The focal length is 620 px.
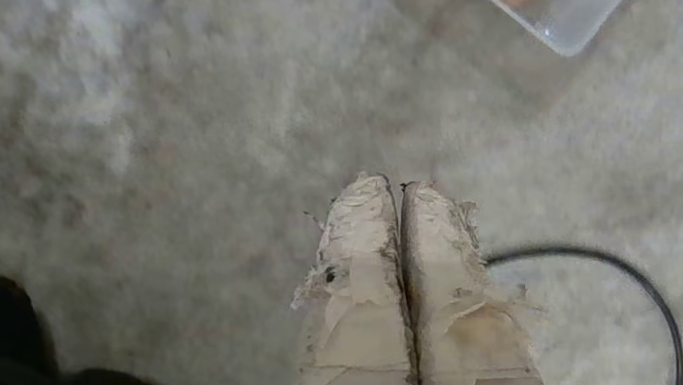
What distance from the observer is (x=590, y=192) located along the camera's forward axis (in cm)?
46.5

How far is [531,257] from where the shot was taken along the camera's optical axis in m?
0.479

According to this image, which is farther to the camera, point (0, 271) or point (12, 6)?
point (0, 271)

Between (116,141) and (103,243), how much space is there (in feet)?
0.278

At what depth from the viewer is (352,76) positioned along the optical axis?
1.501 ft

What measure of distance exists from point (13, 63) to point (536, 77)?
386mm

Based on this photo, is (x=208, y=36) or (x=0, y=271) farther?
(x=0, y=271)

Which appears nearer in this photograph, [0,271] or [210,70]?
[210,70]

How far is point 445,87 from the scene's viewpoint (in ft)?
1.494

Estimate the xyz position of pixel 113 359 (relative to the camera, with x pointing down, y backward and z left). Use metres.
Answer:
(0.143, -0.522, 0.195)

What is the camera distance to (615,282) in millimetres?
480

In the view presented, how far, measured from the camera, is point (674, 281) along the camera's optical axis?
0.478 meters

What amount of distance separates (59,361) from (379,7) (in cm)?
39.5

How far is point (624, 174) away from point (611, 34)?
0.335 ft

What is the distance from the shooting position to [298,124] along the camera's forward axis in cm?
46.8

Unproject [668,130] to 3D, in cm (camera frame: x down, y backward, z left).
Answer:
(-4.5, -45.3, -23.8)

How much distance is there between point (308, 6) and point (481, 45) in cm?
12.6

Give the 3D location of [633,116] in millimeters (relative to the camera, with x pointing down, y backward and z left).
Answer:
(-54, -452, -212)

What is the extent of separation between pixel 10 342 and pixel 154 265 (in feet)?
0.400

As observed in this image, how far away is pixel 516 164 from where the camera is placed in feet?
1.524

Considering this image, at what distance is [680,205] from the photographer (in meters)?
0.464
